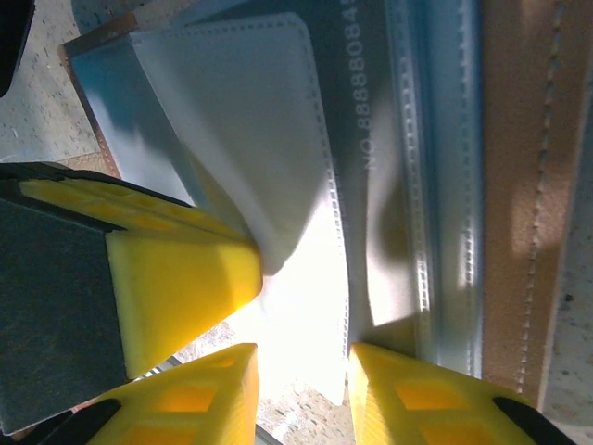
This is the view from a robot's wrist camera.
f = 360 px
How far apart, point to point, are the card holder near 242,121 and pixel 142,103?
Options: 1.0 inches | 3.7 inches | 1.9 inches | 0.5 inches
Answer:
1.9 inches
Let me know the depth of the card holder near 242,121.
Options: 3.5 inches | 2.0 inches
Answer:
3.5 inches
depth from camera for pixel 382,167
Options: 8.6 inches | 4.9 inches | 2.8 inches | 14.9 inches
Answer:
2.8 inches
